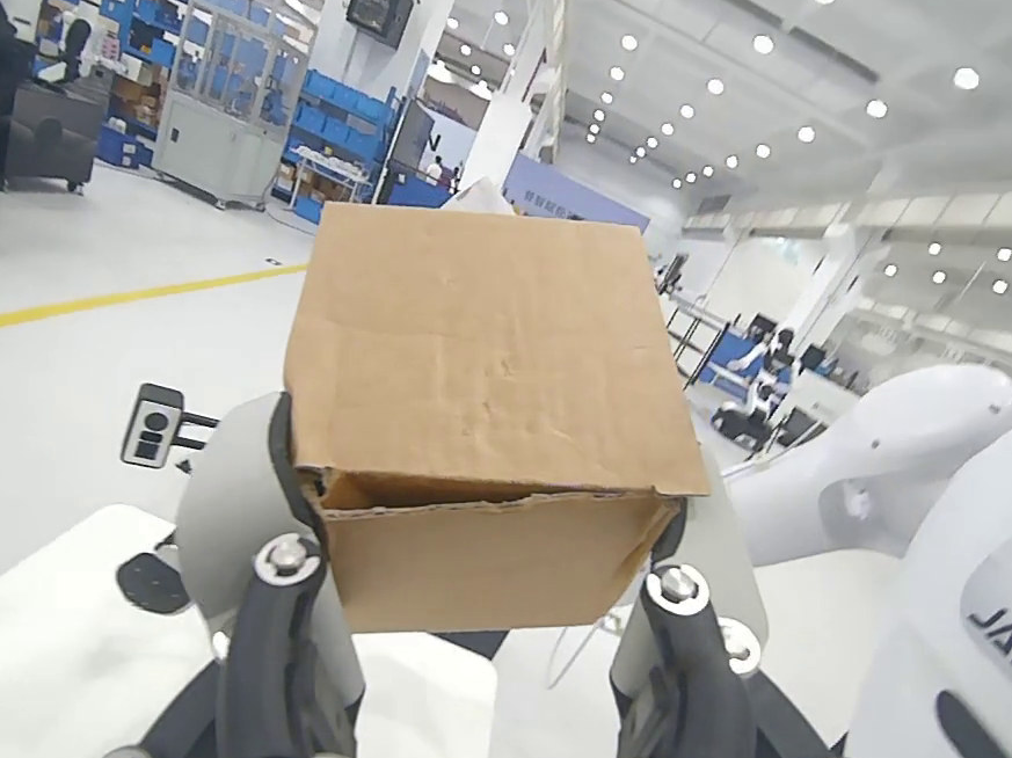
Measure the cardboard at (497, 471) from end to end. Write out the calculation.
True span ~ 10.7 cm
Edges: (486, 214), (505, 628)
Span in pixels = sqrt((505 - 486)**2 + (628 - 214)**2) = 414 px
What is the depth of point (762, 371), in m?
6.500
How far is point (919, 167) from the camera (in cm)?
640.9
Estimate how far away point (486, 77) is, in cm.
750.9
